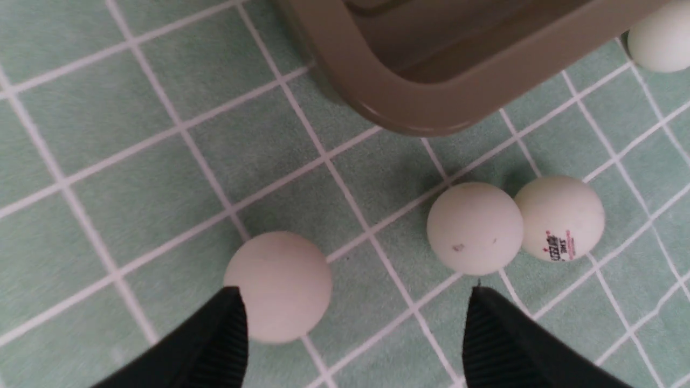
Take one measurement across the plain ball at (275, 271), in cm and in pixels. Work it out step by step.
Physical span ≈ 4.0 cm
Edges: (258, 236), (305, 334)
Span in the image = √((305 − 258)² + (334 − 236)²) = 109 px
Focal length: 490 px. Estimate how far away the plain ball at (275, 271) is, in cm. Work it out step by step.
Distance from the camera = focal length × physical span ÷ span in the image = 490 × 4.0 ÷ 109 = 18.0 cm
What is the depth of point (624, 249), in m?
0.265
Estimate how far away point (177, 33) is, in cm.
21.0
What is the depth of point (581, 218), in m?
0.213
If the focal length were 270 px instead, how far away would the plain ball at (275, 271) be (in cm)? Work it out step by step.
Distance from the camera = focal length × physical span ÷ span in the image = 270 × 4.0 ÷ 109 = 9.9 cm
